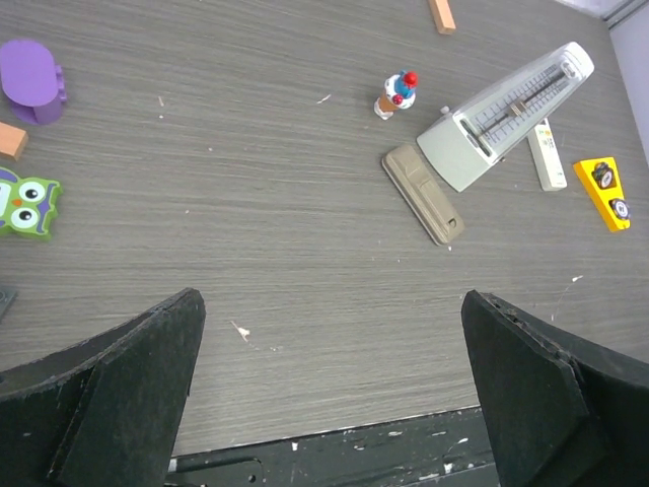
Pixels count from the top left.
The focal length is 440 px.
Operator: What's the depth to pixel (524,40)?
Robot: Around 29.2 in.
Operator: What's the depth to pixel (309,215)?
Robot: Around 18.9 in.
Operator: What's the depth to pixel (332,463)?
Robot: Around 16.3 in.
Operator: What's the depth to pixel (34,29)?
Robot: Around 16.6 in.
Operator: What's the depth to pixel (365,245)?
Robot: Around 19.6 in.
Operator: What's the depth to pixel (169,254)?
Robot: Around 16.2 in.
